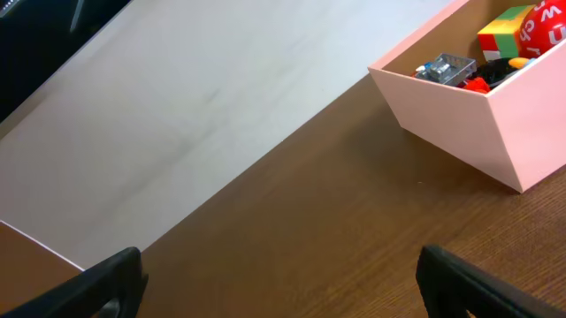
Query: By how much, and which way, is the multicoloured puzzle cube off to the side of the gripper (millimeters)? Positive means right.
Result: 248
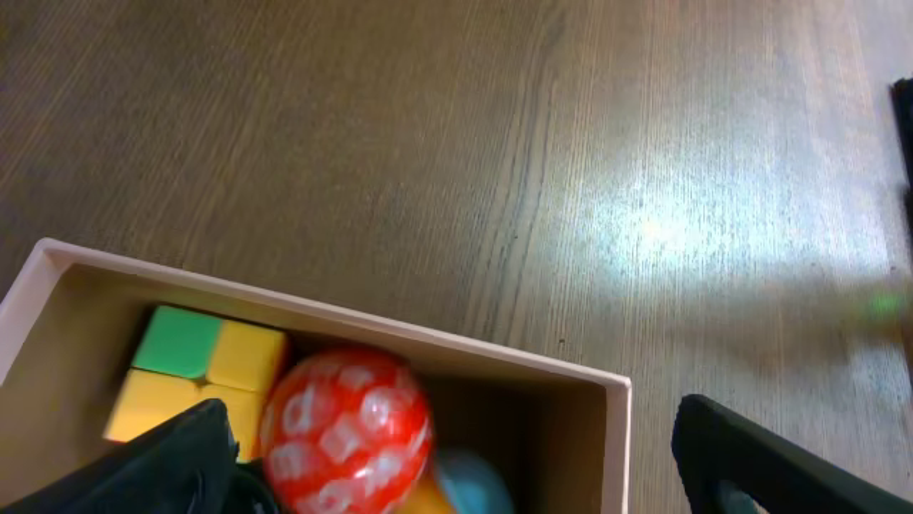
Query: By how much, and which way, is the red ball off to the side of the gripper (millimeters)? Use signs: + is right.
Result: -38
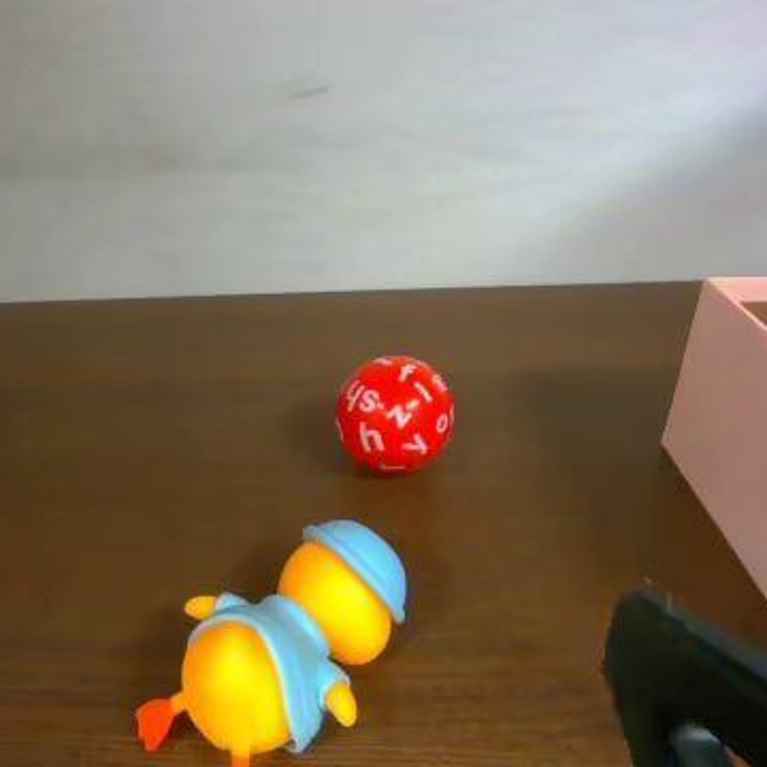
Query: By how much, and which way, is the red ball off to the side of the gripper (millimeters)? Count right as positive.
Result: 58
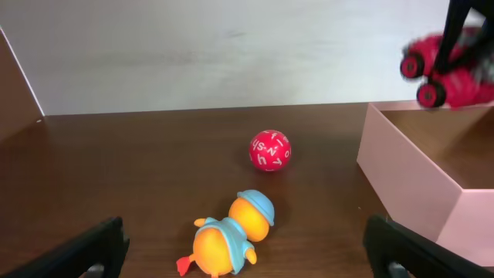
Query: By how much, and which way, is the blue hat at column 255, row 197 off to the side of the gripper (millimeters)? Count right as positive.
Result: 9
